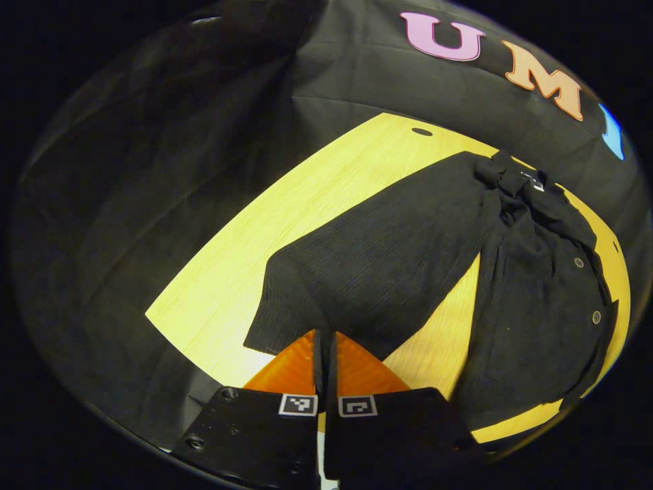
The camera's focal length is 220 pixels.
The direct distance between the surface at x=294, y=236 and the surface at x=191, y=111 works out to 49.0 centimeters.
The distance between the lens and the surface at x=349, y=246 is 17.1 centimeters.
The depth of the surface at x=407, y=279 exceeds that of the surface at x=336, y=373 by 6.8 centimeters.
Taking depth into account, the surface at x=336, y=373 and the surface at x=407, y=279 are 9.5 centimeters apart.
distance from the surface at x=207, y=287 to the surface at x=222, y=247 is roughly 4.5 centimeters
